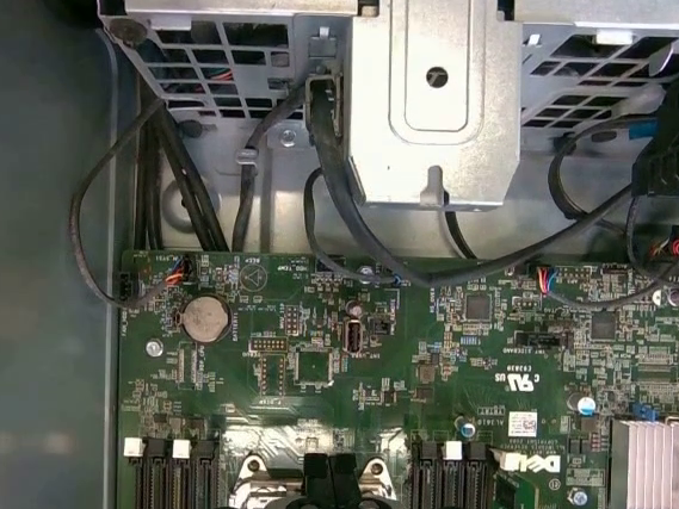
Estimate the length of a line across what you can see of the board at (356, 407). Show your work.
Real size ≈ 23.3 cm
Edge pixels: (119, 398), (630, 419)
Size in pixels = sqrt((630 - 119)^2 + (419 - 398)^2) = 511 px
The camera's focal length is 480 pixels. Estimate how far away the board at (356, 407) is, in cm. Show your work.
Distance from the camera = focal length * real size / size in pixels = 480 * 23.3 / 511 = 21.9 cm
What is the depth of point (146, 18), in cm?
13.8
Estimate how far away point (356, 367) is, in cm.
21.4
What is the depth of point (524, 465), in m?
0.215
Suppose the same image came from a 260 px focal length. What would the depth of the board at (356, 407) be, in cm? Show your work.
Distance from the camera = focal length * real size / size in pixels = 260 * 23.3 / 511 = 11.9 cm
